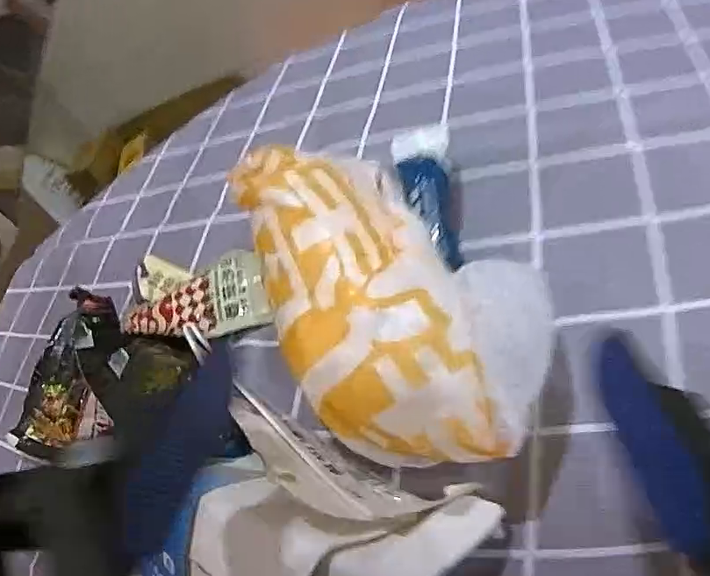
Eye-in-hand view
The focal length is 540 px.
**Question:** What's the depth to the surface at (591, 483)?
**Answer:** 0.122 meters

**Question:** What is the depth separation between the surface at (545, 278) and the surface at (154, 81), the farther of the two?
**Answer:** 0.964 meters

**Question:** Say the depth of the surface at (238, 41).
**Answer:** 1.034 meters

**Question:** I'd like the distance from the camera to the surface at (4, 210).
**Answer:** 0.160 meters

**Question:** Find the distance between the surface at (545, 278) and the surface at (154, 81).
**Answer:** 1.192 meters

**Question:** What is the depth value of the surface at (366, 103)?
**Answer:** 0.259 meters

